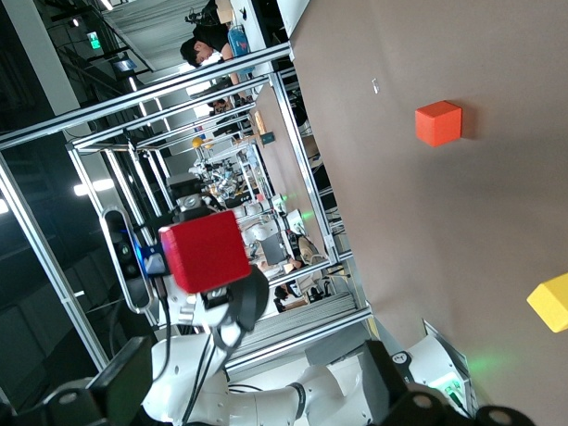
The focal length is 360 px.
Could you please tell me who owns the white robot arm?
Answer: I'm sorry, but the photo can't tell me who owns the robot arm.
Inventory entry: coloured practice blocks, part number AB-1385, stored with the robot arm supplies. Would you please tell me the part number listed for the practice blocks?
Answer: The part number listed for the practice blocks is AB-1385.
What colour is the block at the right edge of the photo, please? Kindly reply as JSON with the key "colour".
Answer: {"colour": "yellow"}
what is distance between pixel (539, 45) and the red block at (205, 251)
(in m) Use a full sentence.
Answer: The straight-line distance between pixel (539, 45) and the red block at (205, 251) is 0.408m.
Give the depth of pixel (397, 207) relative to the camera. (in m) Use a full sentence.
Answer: Seen from the camera, pixel (397, 207) lies at a depth of 0.929m.
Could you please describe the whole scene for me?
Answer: The photo shows a robotics workspace seen from a tilted angle, with coloured blocks and a plain brownish-grey surface on the right. White robot arm parts are in the foreground, and a metal frame stands behind them. People and more equipment can be seen in the background.
